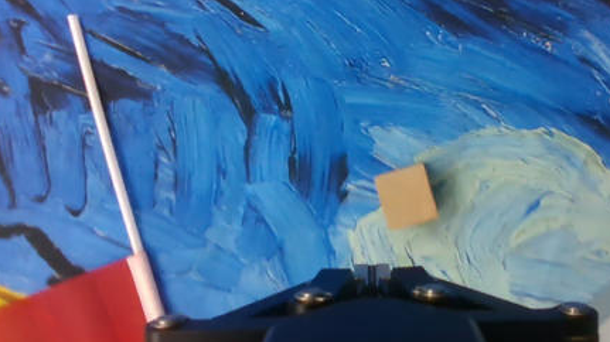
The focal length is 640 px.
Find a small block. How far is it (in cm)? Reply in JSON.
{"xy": [402, 184], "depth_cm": 35.9}
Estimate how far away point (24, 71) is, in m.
0.392
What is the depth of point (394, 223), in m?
0.360
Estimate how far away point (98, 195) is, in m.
0.387
